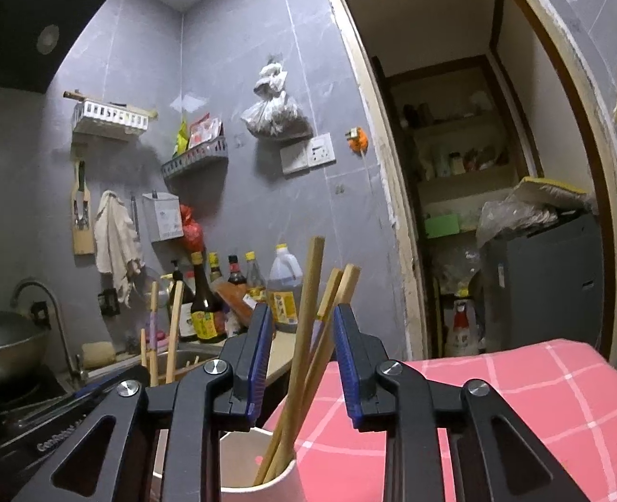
### Calculate the distance from the open doorway @ (x=468, y=155) to pixel (x=400, y=119). Answer in a sentence.
I'd say 21.6 inches.

### Can you measure pixel (x=190, y=67) to pixel (x=381, y=463)? Tell me briefly.
About 57.0 inches, straight-line.

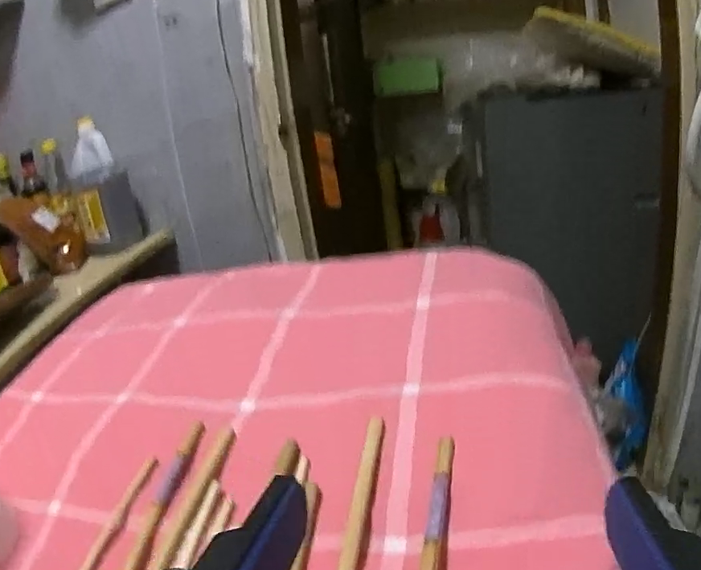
### Calculate the distance from pixel (x=40, y=240) to the pink desk @ (x=505, y=377). Answer in a sentence.
I'd say 32.3 inches.

### Can you measure the chopsticks @ (x=354, y=542) to pixel (x=457, y=179)? Tell me briefly.
About 62.6 inches, straight-line.

